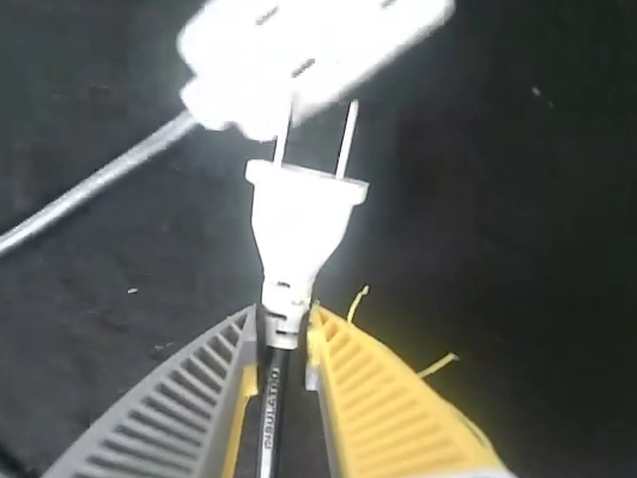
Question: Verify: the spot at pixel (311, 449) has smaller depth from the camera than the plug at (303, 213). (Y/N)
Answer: N.

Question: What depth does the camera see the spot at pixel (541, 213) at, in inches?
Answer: 5.6 inches.

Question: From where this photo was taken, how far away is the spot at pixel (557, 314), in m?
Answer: 0.149 meters, roughly.

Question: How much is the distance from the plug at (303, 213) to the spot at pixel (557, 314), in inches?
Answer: ~3.2 inches

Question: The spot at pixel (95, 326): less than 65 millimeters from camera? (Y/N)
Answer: N.

